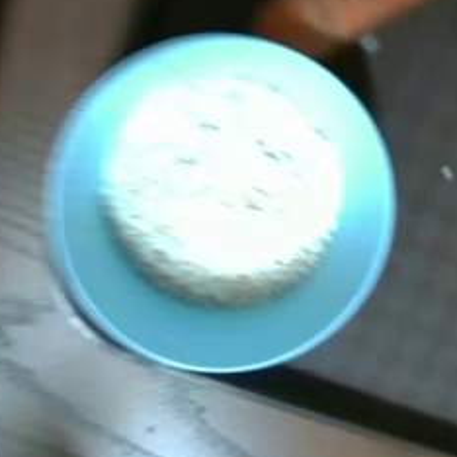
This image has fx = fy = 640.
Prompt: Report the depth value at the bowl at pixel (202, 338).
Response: 24.7 centimetres

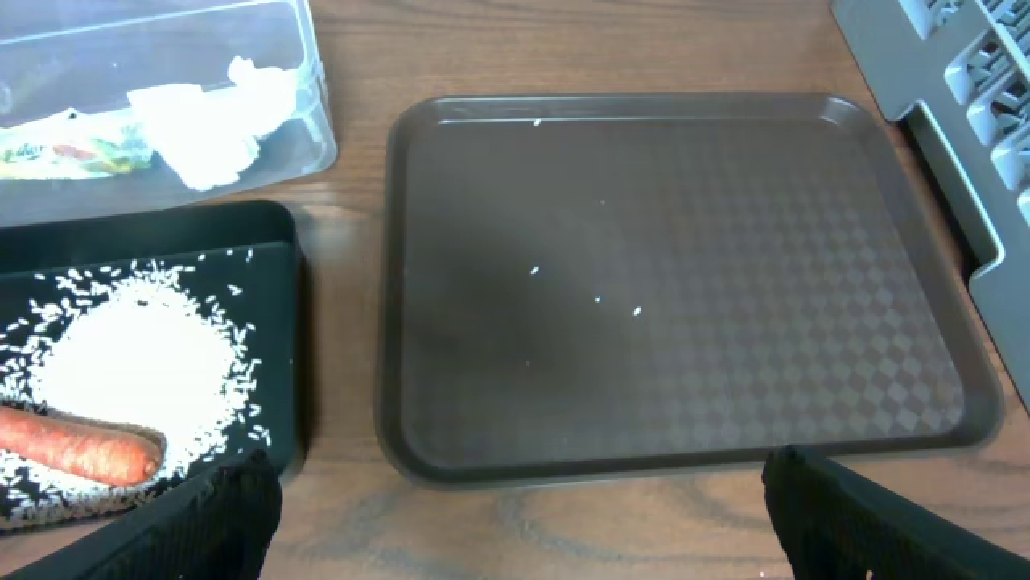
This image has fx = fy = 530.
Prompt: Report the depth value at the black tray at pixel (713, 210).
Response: 40.4 centimetres

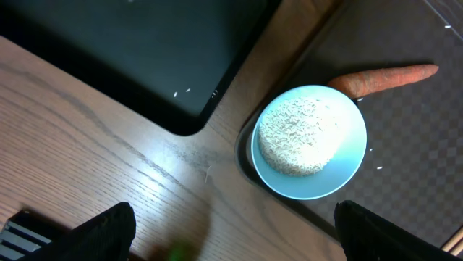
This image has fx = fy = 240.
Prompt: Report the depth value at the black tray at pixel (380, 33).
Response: 26.6 centimetres

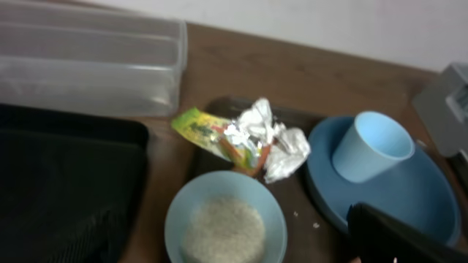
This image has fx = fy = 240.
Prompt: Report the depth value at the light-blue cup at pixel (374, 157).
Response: 28.4 centimetres

